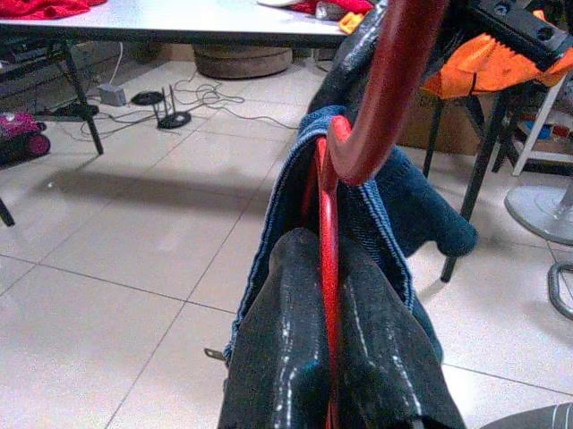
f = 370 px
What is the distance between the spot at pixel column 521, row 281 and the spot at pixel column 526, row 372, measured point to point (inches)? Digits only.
12.2
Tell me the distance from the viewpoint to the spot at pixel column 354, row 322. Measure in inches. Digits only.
2.4
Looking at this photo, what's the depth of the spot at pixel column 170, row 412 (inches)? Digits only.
32.4
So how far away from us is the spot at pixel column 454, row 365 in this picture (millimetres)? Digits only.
902
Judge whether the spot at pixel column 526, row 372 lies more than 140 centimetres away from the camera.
No
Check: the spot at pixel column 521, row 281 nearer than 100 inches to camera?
Yes
